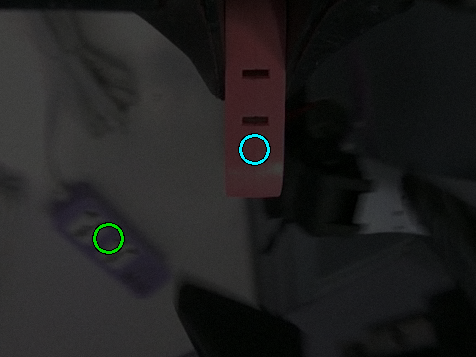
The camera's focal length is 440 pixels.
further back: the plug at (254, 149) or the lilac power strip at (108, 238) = the lilac power strip
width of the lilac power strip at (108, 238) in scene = 5.3 cm
